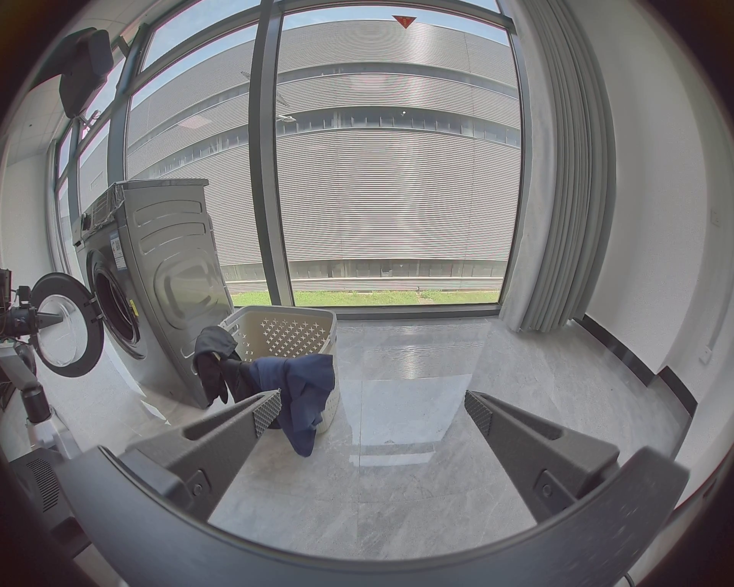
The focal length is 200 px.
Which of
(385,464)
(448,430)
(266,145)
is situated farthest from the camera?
(266,145)

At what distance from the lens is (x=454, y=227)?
1.06m

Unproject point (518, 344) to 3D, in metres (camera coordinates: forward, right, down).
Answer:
(0.925, 0.847, 0.291)

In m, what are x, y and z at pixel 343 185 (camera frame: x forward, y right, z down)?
(0.965, -0.126, -0.566)

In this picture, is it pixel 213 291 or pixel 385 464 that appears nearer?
pixel 385 464

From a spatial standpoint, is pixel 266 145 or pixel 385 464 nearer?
pixel 385 464

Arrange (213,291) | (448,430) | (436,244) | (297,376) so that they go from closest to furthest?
(297,376)
(448,430)
(213,291)
(436,244)

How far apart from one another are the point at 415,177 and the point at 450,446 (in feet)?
3.89

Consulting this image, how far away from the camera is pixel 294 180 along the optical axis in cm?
94.2

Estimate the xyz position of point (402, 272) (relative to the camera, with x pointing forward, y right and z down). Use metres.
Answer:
(1.185, 0.210, -0.122)

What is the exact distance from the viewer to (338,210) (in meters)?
1.02

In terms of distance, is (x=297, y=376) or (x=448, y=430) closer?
(x=297, y=376)

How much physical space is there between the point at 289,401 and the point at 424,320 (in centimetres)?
96.5

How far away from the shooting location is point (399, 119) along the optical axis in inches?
31.69

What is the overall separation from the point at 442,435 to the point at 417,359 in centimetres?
38.3

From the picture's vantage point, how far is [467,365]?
0.84 metres

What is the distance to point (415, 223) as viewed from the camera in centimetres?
105.7

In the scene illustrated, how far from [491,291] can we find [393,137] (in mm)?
1140

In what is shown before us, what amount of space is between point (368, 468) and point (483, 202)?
4.417ft

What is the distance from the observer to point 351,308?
4.096 feet

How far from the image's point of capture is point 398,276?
1.20 metres

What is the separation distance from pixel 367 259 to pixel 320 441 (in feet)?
3.02

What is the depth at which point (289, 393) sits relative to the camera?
1.283ft
